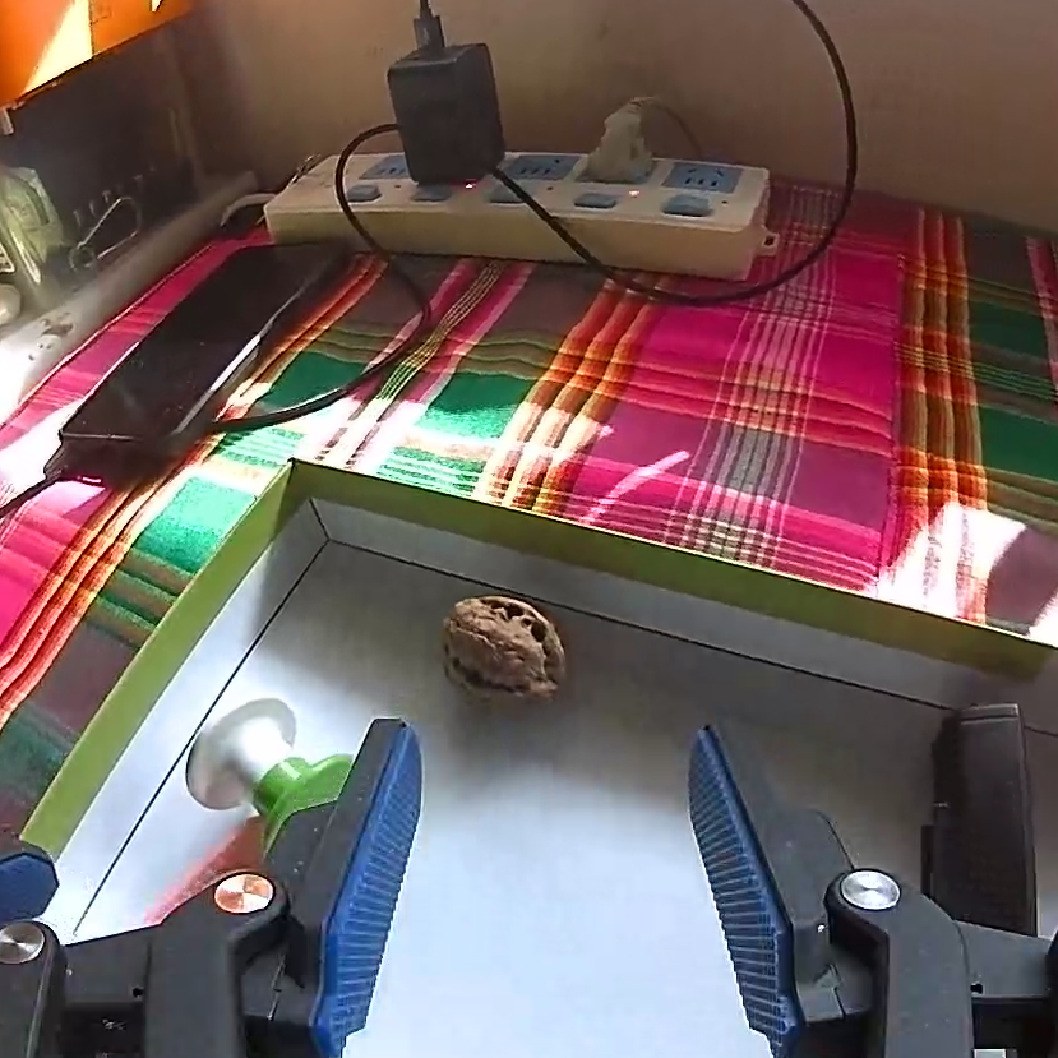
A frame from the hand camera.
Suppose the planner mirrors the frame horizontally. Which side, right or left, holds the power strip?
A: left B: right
A
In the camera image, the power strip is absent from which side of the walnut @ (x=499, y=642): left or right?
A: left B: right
A
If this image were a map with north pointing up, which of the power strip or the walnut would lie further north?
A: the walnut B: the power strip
B
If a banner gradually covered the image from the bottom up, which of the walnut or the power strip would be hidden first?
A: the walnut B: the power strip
A
